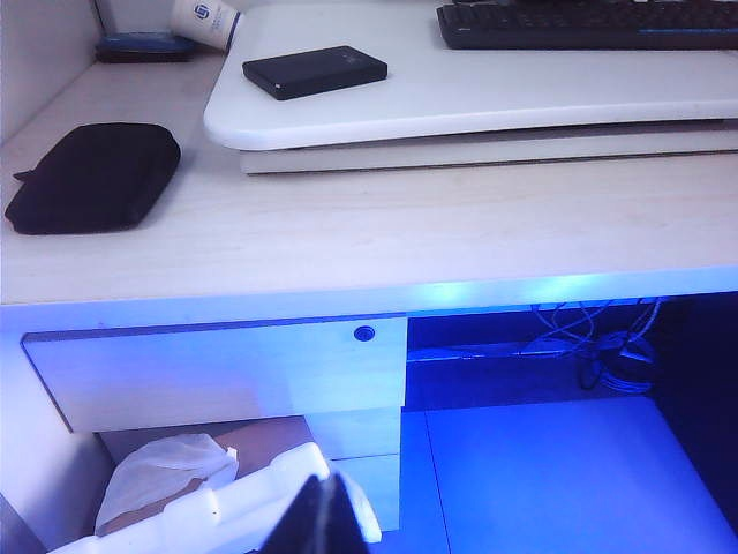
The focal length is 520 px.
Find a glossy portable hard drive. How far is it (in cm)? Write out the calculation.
Pixel: (314, 72)
Opposite edges: (252, 82), (382, 61)
Size in the image = sqrt((382 - 252)**2 + (82 - 61)**2) = 132 px
Actual size ~ 12.5 cm
Depth = focal length * actual size / size in the image = 520 * 12.5 / 132 = 49.2 cm
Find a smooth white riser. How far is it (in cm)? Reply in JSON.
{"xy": [484, 94], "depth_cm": 47.8}
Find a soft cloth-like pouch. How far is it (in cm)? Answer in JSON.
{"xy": [98, 176], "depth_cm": 42.5}
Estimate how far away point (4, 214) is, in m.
0.423
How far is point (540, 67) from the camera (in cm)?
53.3
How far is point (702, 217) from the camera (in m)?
0.422
